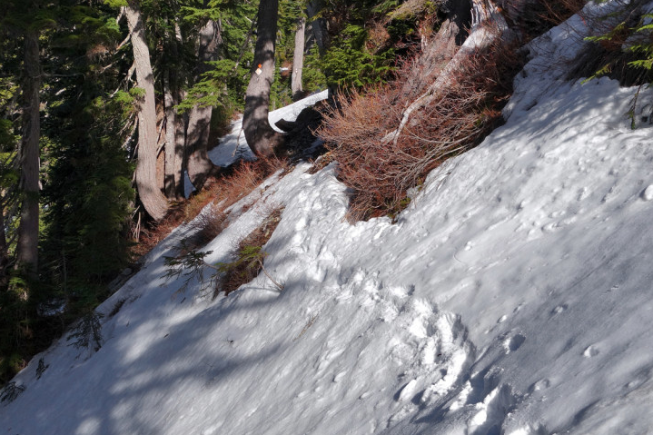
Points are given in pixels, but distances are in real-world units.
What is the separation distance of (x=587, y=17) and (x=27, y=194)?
436 inches

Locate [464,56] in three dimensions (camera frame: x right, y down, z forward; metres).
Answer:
(1.92, -2.22, 7.89)

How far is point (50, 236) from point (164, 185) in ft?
13.9

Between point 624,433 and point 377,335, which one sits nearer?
point 624,433

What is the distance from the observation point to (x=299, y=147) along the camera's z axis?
12.9m

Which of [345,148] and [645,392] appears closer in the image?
[645,392]

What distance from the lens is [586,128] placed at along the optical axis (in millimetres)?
5294

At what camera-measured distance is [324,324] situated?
6193 millimetres

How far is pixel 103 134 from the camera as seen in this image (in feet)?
51.3

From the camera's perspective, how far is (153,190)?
15.6 m

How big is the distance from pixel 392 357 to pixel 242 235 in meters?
5.50

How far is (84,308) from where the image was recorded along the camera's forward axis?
12.1 meters

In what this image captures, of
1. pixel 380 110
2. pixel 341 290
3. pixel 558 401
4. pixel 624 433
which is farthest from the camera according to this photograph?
pixel 380 110

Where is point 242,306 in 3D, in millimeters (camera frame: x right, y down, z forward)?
(-1163, 1253, 7979)

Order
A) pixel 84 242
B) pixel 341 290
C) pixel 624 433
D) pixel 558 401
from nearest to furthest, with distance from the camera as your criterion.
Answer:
pixel 624 433
pixel 558 401
pixel 341 290
pixel 84 242

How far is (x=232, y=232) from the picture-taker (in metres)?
10.2

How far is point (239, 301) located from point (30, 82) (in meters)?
7.95

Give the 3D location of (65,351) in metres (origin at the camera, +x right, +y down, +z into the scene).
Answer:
(-5.09, 2.64, 11.30)

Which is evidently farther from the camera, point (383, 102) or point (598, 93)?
point (383, 102)

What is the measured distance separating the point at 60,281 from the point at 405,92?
413 inches

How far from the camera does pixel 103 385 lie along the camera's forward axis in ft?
29.6

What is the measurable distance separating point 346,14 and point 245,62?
8248 millimetres

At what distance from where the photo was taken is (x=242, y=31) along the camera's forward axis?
83.4 feet
